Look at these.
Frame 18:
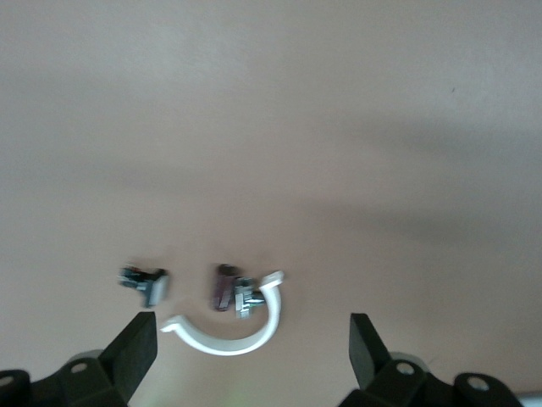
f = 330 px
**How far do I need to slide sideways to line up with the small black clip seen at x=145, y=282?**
left 17.1 centimeters

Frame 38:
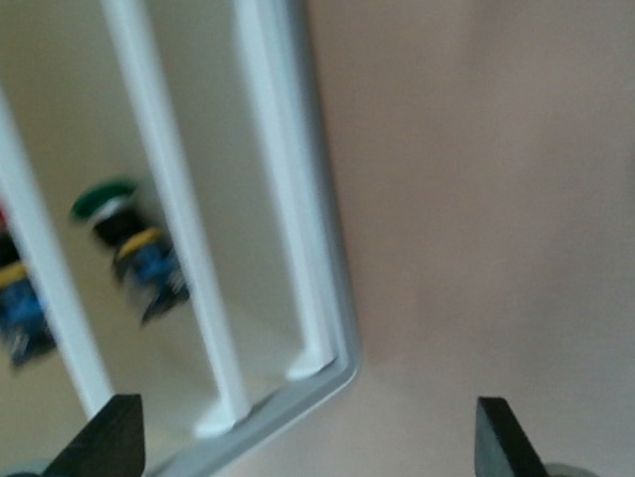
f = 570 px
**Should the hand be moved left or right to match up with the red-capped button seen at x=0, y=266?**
left

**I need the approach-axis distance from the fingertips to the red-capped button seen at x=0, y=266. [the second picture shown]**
approx. 11.4 centimeters

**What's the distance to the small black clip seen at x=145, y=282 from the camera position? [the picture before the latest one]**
approx. 45.9 centimeters

